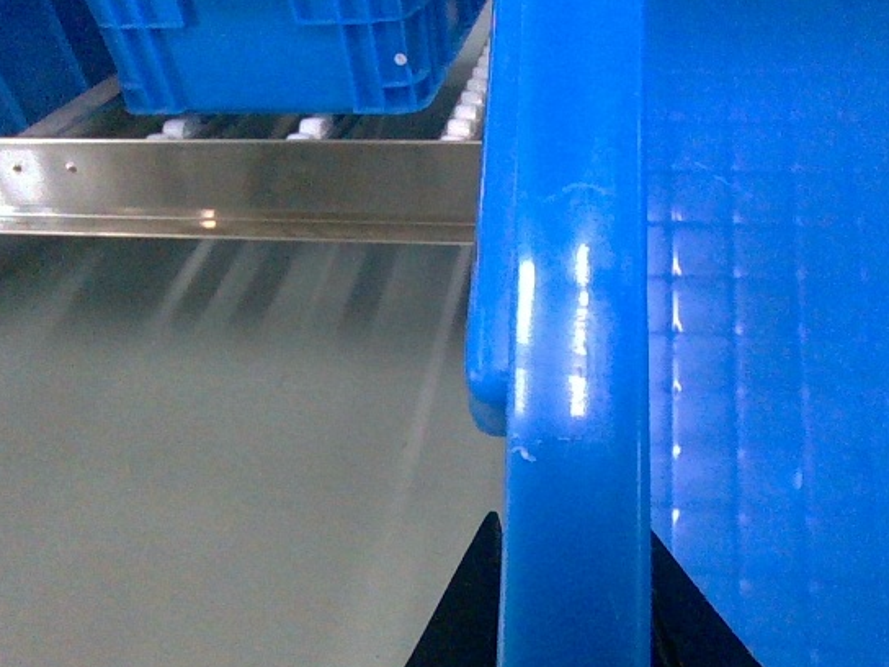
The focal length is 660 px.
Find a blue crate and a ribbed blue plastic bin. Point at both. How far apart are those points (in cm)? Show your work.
Blue crate: pixel (35, 54), depth ≈ 64.6 cm
Ribbed blue plastic bin: pixel (195, 46), depth ≈ 62.9 cm
Gap in the image plane ≈ 16.6 cm
Depth gap = 64.6 - 62.9 = 1.7 cm
Distance = sqrt(gap in the image plane^2 + depth gap^2) = sqrt(16.6^2 + 1.7^2) = 16.7 cm
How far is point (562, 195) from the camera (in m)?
0.076
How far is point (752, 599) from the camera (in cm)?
21.4
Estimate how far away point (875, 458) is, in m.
0.222
